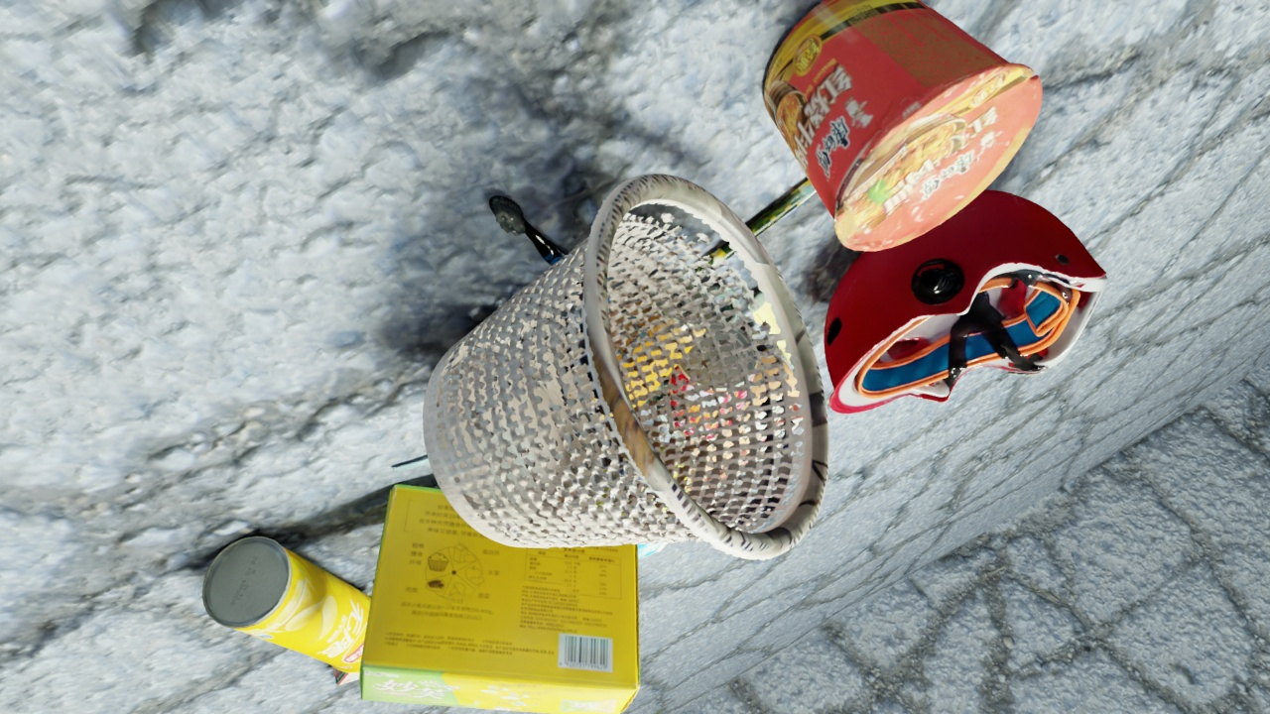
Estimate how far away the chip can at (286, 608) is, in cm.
76.6
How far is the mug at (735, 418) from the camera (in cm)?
86.1
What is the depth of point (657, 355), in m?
0.673
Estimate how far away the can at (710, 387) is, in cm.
74.8
